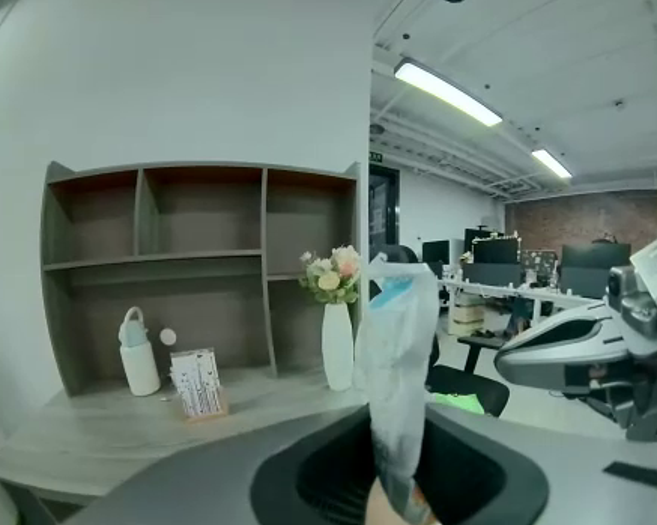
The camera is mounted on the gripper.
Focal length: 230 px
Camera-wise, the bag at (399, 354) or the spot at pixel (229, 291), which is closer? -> It's the bag at (399, 354).
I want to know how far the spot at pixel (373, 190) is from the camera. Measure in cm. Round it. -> 407 cm from the camera.
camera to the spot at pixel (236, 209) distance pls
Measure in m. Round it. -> I'd estimate 0.67 m.
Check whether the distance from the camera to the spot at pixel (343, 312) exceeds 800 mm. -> No.
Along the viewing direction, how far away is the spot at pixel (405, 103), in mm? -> I'd say 2267 mm.
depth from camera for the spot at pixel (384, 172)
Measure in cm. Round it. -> It's about 370 cm away.
